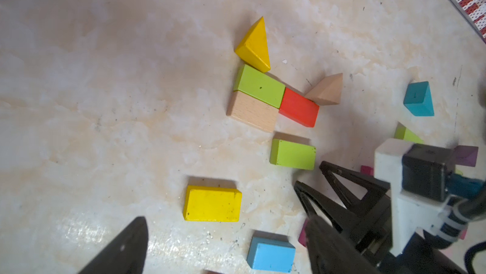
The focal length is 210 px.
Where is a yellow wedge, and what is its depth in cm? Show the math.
Pixel: (254, 46)
Edges: (235, 48), (267, 44)
Size in the image = √((267 − 235)² + (48 − 44)²) = 32 px
Actual size ≈ 3.6 cm
Distance from the camera = focal length × actual size ÷ size in the image = 210 × 3.6 ÷ 32 = 23.6 cm
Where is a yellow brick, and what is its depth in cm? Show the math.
Pixel: (213, 203)
Edges: (185, 202), (240, 206)
Size in the image = √((240 − 185)² + (206 − 202)²) = 55 px
Actual size ≈ 6.2 cm
Distance from the camera = focal length × actual size ÷ size in the image = 210 × 6.2 ÷ 55 = 23.7 cm
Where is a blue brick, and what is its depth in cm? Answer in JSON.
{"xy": [272, 252], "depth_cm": 24.4}
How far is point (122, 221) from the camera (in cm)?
19.9
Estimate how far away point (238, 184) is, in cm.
24.6
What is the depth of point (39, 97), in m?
0.177
